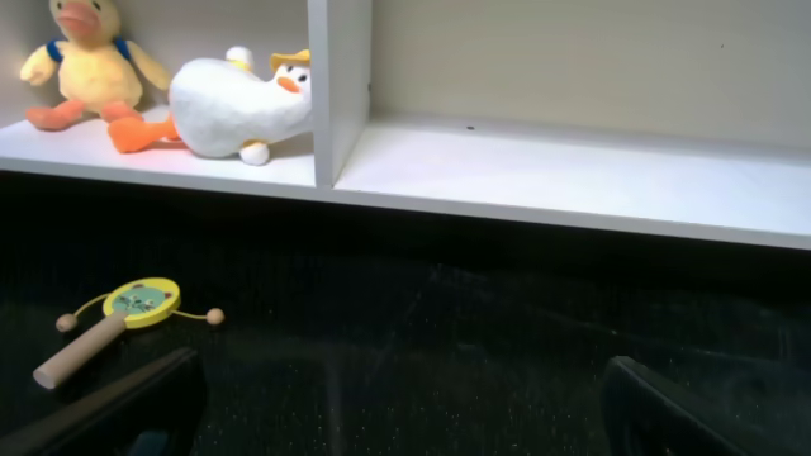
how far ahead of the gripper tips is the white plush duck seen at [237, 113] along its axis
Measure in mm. 251 mm.
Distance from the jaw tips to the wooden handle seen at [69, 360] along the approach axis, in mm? 111 mm.
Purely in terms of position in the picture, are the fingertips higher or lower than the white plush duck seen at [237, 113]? Lower.
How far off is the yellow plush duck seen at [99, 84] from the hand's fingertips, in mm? 432 mm.
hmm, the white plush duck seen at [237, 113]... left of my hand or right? Left.
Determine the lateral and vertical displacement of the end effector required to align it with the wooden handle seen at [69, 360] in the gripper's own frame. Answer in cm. Left by 21.1 cm, then down by 11.8 cm.
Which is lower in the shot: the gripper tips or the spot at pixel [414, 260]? The gripper tips.
